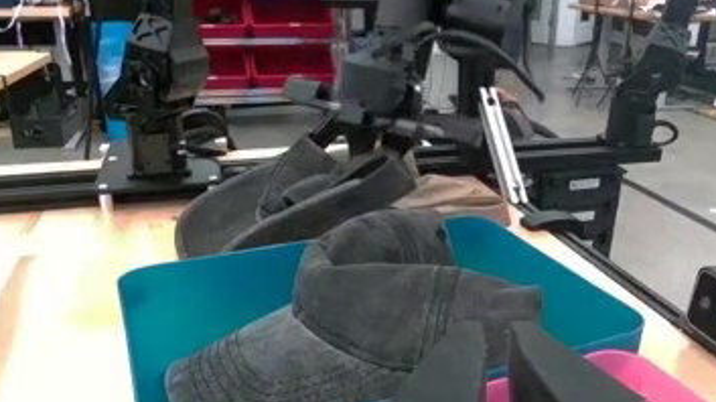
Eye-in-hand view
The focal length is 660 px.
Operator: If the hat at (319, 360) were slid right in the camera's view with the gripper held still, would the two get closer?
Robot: yes
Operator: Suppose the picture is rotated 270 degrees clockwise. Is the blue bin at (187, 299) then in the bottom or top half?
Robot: bottom
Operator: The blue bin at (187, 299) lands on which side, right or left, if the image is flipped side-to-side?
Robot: right
